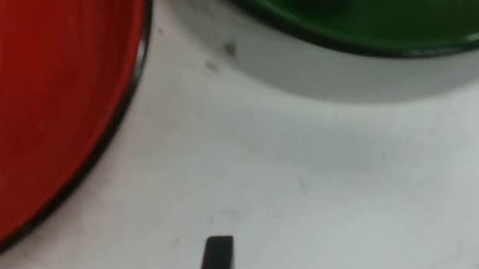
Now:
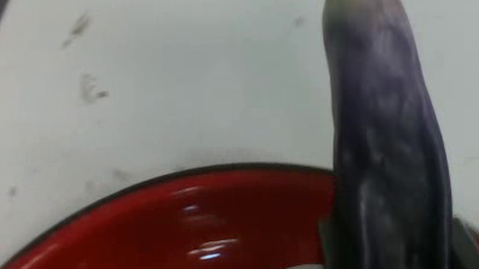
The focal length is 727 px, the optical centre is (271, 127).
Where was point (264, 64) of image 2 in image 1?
out of view
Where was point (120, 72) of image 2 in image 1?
out of view
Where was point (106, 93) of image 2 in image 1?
out of view
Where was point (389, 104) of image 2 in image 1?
out of view
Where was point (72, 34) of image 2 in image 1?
out of view
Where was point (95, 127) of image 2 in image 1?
out of view
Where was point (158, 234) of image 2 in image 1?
out of view
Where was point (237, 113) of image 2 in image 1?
out of view
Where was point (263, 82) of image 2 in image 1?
out of view
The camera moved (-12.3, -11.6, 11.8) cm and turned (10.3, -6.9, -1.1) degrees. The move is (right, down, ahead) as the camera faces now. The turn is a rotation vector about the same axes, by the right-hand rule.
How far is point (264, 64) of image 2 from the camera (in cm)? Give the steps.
In image 1: out of view, so can't triangulate
Estimated depth ≈ 32.2 cm
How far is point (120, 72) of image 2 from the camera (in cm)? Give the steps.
In image 1: out of view, so can't triangulate
Estimated depth ≈ 33.1 cm
